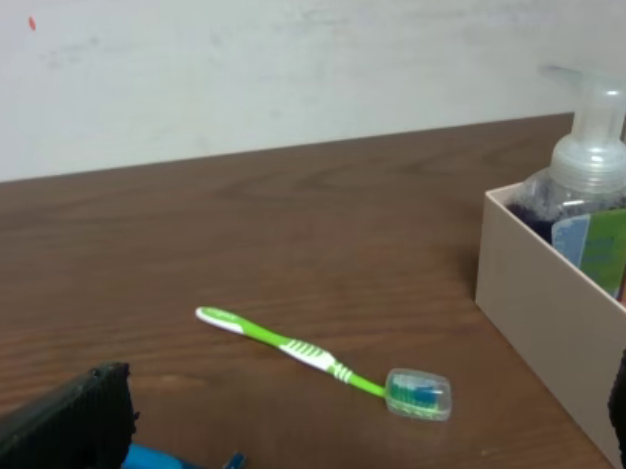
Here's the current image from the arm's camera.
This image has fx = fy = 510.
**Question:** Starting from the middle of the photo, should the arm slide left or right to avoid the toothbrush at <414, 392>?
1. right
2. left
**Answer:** 2. left

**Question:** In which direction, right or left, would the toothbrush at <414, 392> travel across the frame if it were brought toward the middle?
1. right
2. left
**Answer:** 2. left

